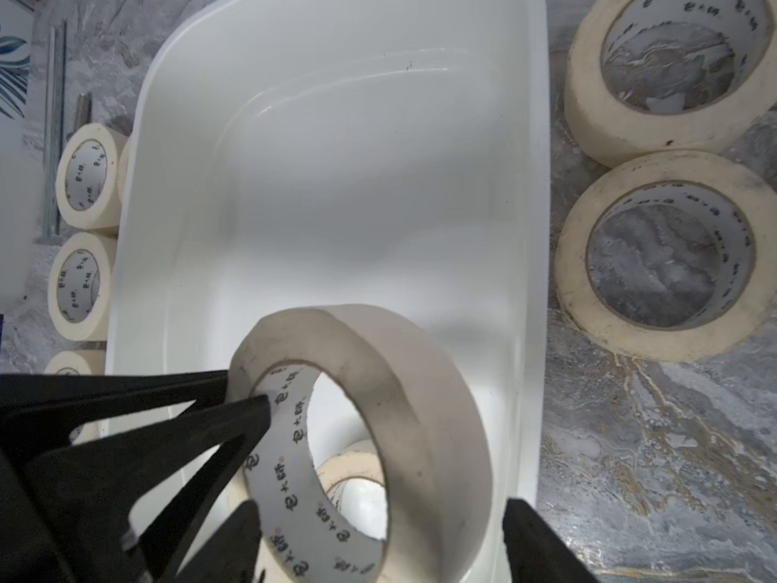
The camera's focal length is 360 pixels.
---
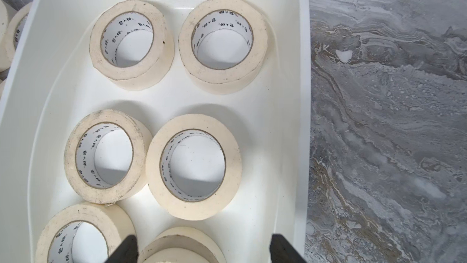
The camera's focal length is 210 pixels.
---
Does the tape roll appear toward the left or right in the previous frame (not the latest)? right
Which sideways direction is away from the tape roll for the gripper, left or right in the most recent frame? right
